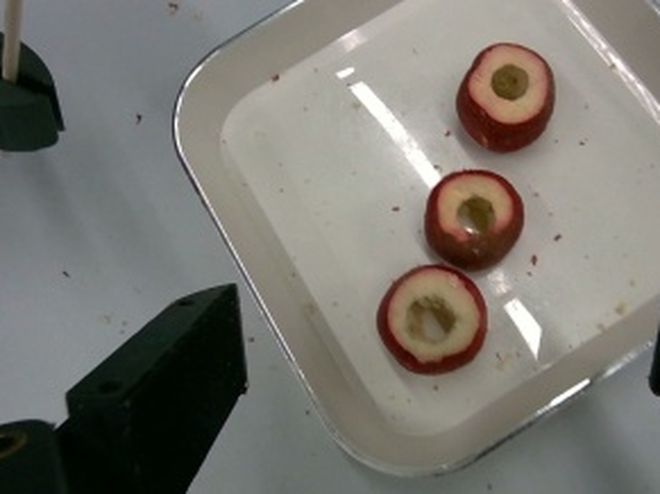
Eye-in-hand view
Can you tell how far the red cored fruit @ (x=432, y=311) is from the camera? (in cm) 13.7 cm
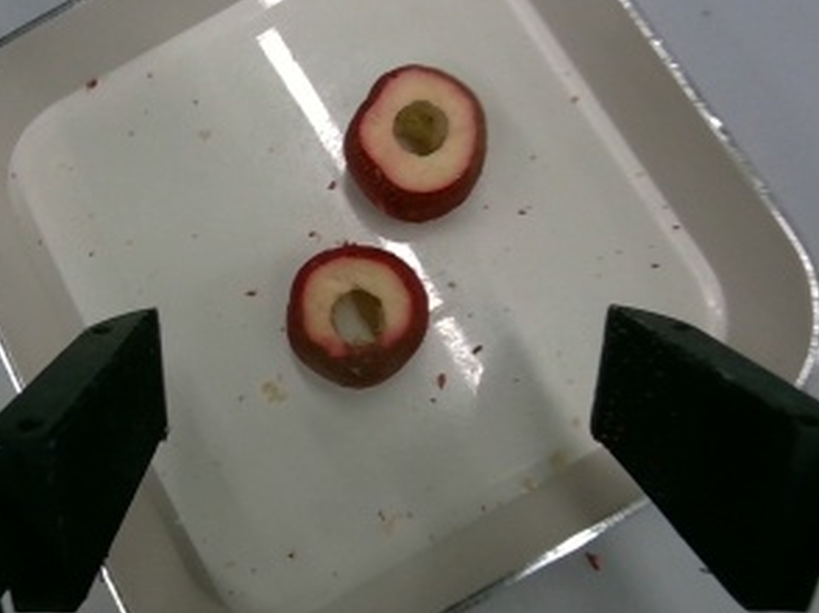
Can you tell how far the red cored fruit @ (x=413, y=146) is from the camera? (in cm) 12.6 cm
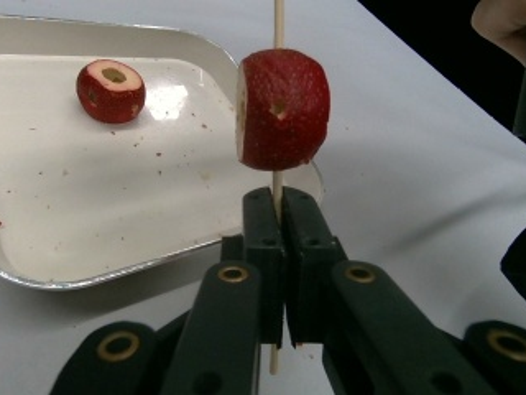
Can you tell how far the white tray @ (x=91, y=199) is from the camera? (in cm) 14.6 cm
